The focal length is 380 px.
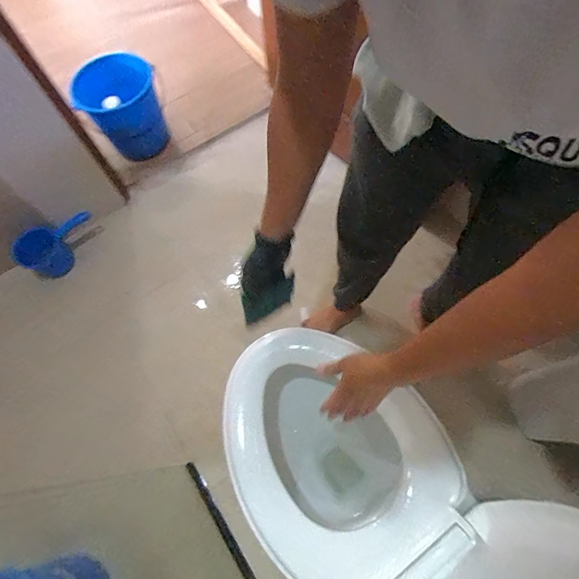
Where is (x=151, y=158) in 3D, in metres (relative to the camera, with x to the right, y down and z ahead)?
(-0.495, -0.470, 1.352)

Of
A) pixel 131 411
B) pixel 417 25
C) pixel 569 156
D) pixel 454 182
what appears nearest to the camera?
pixel 417 25

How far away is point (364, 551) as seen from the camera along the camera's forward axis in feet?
1.890

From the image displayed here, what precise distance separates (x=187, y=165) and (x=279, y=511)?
1.196 meters

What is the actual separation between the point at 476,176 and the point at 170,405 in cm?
96.0

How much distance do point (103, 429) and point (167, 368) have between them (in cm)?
24.6

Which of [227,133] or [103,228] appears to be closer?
[103,228]

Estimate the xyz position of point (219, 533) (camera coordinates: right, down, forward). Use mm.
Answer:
(-178, 615, 946)

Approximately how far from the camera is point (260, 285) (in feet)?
2.005

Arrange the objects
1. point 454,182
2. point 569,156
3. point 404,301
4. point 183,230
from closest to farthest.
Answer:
point 569,156 < point 454,182 < point 404,301 < point 183,230

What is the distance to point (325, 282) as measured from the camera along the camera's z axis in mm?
1151

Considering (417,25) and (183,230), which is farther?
(183,230)

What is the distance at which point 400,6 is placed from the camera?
0.221m

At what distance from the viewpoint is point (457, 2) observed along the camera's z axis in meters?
0.190

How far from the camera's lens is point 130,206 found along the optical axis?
1328mm

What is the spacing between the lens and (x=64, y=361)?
108.9 cm

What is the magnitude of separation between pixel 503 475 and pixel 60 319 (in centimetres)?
131.3

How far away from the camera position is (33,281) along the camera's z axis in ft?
3.781

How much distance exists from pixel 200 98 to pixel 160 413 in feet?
3.798

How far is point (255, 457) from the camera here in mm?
643

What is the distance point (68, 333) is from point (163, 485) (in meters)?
0.527

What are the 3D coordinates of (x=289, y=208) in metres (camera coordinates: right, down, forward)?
(0.000, -0.114, 0.532)
